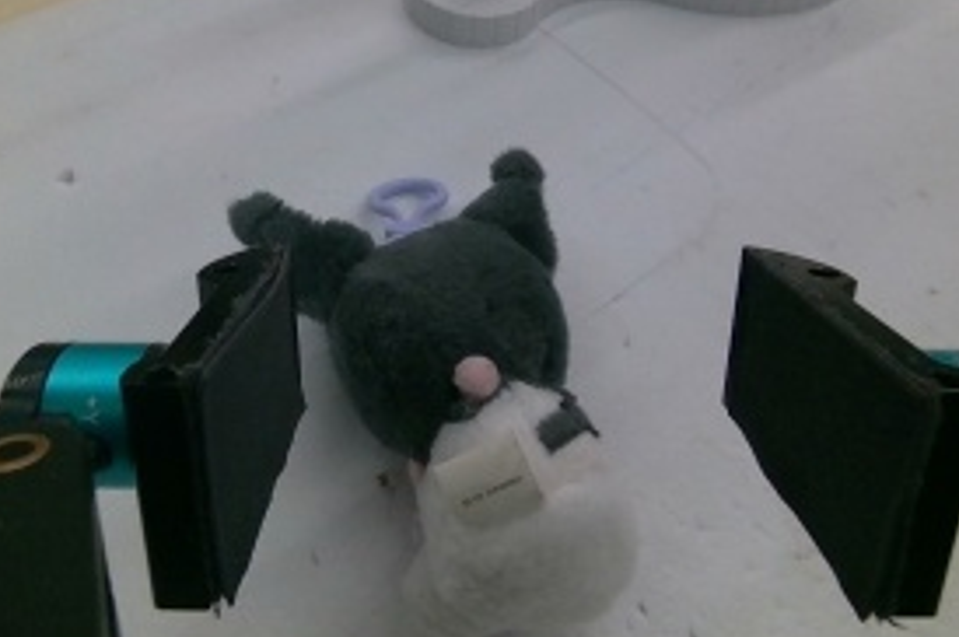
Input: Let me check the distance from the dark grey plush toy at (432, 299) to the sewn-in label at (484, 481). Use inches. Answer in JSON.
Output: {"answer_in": 1.9}
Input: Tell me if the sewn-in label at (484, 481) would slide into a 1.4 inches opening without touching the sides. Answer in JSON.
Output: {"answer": true}
